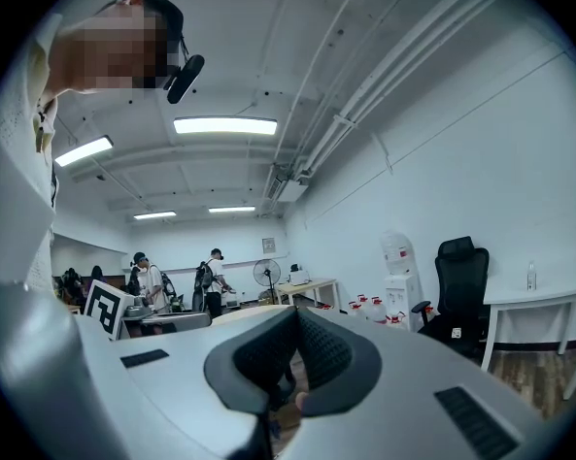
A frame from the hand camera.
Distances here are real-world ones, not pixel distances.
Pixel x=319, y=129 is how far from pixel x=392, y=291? Approx. 3162 millimetres.
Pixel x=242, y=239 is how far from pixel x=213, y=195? Approx. 2075 millimetres.
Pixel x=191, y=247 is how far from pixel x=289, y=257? Approx. 3927 millimetres.
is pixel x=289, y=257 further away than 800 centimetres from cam No.
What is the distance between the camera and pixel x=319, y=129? Approx. 2662 millimetres.
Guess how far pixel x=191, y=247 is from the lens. Approx. 4960 millimetres.
